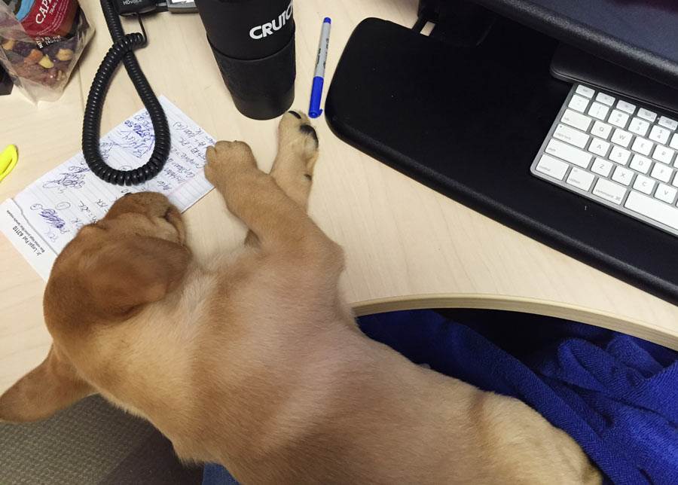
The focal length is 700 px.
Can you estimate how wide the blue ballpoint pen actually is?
about 0.9 centimetres
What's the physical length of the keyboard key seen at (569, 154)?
about 4.4 centimetres
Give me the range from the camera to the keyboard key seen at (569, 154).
about 67.4 centimetres
